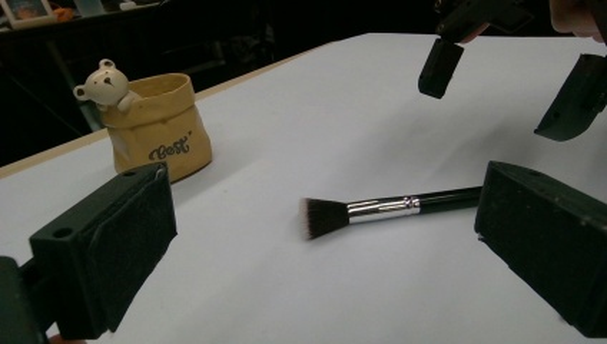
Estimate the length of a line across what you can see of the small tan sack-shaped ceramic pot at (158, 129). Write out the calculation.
True size ~ 7.6 cm
Edge pixels: (110, 137), (194, 91)
Size in the image = sqrt((194 - 110)**2 + (137 - 91)**2) = 96 px
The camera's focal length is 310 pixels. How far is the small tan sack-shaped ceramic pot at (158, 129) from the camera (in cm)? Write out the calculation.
Distance from the camera = focal length * true size / size in the image = 310 * 7.6 / 96 = 24.5 cm
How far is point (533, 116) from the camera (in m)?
0.30
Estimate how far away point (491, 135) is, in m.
0.28
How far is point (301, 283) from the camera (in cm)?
17.5
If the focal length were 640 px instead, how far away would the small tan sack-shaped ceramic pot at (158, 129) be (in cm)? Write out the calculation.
Distance from the camera = focal length * true size / size in the image = 640 * 7.6 / 96 = 50.7 cm
